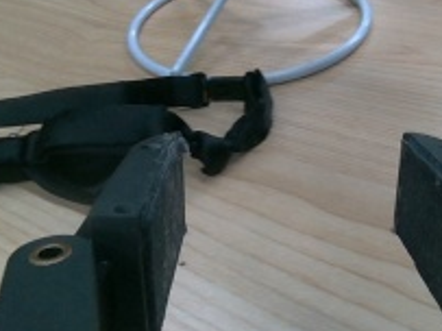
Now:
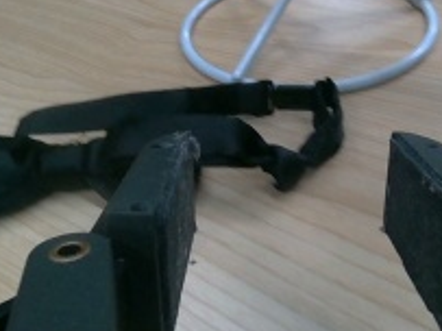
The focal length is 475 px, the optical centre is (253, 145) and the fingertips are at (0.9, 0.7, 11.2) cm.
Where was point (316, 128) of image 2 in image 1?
[243, 116]
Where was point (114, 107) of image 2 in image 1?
[50, 101]
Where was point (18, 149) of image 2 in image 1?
out of view
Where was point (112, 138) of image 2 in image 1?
[46, 129]
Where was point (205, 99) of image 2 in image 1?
[141, 92]
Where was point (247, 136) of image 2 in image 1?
[173, 124]
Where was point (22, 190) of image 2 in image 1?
out of view
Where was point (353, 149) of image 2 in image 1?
[281, 135]
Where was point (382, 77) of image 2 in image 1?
[313, 68]
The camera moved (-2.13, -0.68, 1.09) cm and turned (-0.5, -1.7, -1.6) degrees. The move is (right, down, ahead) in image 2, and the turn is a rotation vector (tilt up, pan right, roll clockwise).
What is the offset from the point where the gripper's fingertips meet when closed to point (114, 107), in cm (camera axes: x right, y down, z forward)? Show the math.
Match in image 1: (50, 101)
Lens distortion: small
With the camera's turn undone = (50, 101) rotated by (0.5, 1.7, 1.6) degrees = (68, 92)
Shift in x = 68 − 114 = -46 px
Pixels from centre = 68 − 253 = -185 px
Depth = (focal length × move right − pixels from centre × move ahead) / shift = (475 × (-2.13) − (-185) × 1.09) / (-46) = (-1011.75 − (-201.65)) / (-46) = -810.1 / (-46) = 17.6 cm
Right of the camera = (x − centre x) × depth / focal length = (114 − 253) × 17.6 / 475 = -5.2 cm
Down from the camera = (y − centre y) × depth / focal length = (107 − 145) × 17.6 / 475 = -1.4 cm
From the fingertips = (right, down, depth) − fingertips = (-5.2, -1.4, 17.6) − (0.9, 0.7, 11.2) = (-6.1, -2.1, 6.4) cm
Is that point where the fingertips would close? no
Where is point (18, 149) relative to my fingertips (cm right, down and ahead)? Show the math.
Match in image 1: out of view, so can't triangulate
Depth ≈ 17.1 cm
Right of the camera = (x − centre x) × depth / focal length = (18 − 253) × 17.1 / 475 = -8.5 cm
Down from the camera = (y − centre y) × depth / focal length = (149 − 145) × 17.1 / 475 = 0.1 cm
From the fingertips = (right, down, depth) − fingertips = (-8.5, 0.1, 17.1) − (0.9, 0.7, 11.2) = (-9.4, -0.6, 5.9) cm
Is that point where the fingertips would close? no
